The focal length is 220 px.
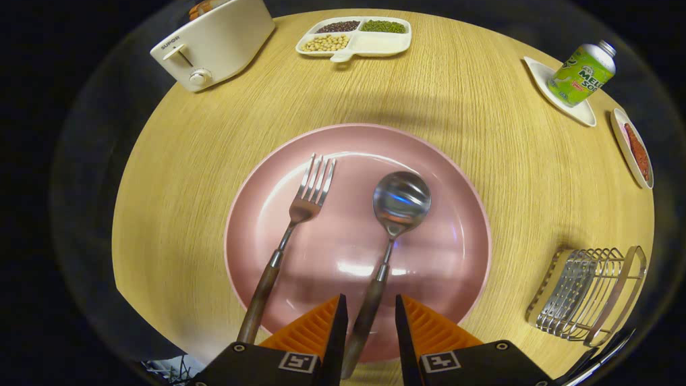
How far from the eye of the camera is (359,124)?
6.58 inches

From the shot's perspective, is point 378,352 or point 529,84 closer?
point 378,352

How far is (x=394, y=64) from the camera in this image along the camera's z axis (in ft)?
0.747

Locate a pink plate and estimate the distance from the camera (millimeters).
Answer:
(448,228), 156 millimeters

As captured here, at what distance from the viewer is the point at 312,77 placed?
237 millimetres

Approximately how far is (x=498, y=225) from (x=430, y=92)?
175mm

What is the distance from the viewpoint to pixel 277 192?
0.605 feet

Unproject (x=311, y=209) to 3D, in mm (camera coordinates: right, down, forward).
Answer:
(-26, 15, 177)

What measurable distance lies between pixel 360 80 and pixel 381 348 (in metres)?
0.303

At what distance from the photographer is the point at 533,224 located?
151 mm

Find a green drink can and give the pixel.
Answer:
(583, 73)

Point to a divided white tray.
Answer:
(357, 38)

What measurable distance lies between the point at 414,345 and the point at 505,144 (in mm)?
219

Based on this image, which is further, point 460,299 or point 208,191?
point 208,191

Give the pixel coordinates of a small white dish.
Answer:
(542, 79)

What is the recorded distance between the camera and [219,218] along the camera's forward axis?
0.201 meters

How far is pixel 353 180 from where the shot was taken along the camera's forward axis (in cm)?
18.1

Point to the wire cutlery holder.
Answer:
(586, 295)

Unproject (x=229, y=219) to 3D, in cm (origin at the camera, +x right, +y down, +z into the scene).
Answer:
(-9.3, 2.3, 16.2)

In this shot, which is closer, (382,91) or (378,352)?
(378,352)

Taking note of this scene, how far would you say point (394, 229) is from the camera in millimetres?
157

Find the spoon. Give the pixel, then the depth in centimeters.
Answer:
(388,241), 16.1 centimeters

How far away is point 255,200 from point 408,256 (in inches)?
5.30
